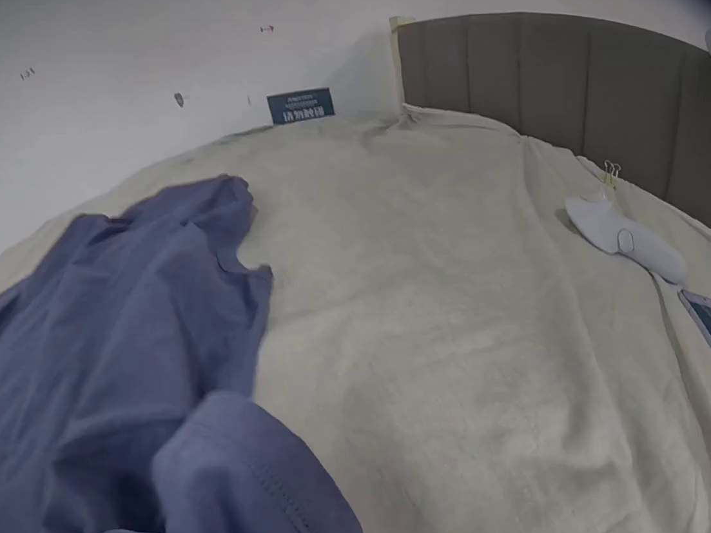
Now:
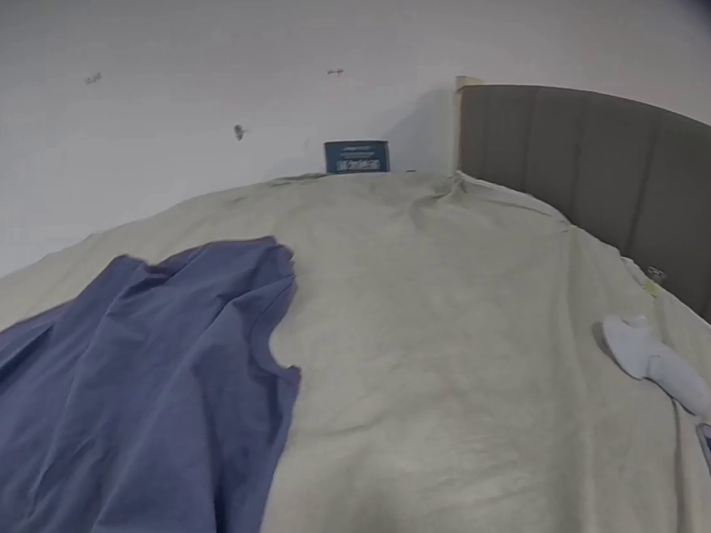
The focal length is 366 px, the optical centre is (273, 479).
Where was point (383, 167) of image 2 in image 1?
[329, 112]
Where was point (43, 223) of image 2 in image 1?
out of view
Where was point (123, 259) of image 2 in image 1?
[82, 217]
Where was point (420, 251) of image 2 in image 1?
[375, 168]
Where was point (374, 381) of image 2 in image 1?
[346, 266]
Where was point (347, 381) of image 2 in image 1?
[319, 270]
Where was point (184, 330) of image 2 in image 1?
[150, 257]
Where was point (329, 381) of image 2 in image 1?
[301, 273]
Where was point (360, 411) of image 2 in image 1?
[336, 290]
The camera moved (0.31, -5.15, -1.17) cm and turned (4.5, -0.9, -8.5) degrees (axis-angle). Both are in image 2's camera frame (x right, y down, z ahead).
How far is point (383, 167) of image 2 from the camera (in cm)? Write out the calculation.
Same point in image 1: (329, 112)
Lens distortion: too large to triangulate
Depth by eye ≈ 75.3 cm
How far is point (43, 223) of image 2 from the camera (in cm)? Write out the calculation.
Same point in image 1: out of view, so can't triangulate
Depth by eye ≈ 78.0 cm
